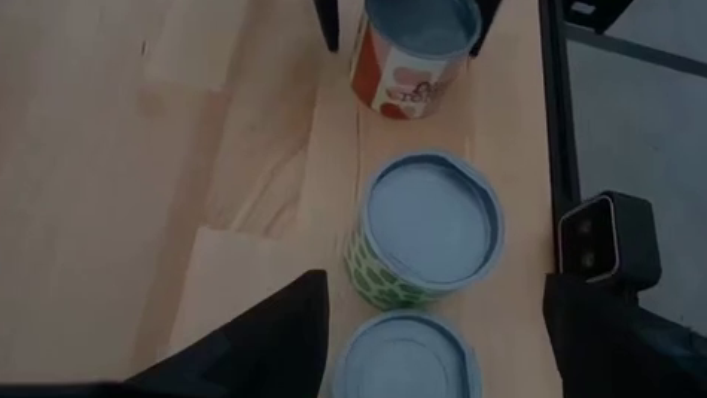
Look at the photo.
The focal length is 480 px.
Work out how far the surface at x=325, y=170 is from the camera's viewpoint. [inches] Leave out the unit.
10.5
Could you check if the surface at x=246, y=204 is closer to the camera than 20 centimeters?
No
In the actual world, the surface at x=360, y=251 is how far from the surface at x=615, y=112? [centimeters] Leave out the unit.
148.3
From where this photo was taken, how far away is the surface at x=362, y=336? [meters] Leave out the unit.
0.205
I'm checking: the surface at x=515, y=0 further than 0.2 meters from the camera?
Yes
